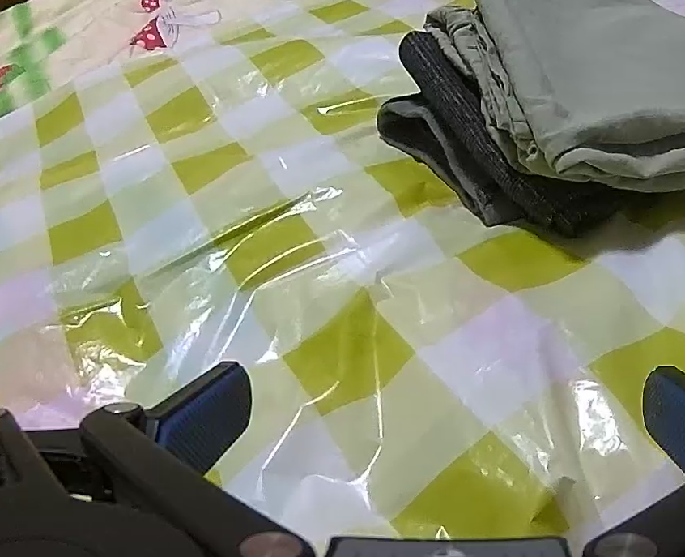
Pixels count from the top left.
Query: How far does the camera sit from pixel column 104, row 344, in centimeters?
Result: 33.1 cm
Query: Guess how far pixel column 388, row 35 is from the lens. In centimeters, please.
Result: 52.7 cm
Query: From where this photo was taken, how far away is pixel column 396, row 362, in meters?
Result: 0.269 m
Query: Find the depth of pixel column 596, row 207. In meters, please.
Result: 0.314 m
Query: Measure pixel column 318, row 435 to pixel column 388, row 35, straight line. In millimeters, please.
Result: 405 mm
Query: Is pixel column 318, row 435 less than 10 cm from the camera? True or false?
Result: false
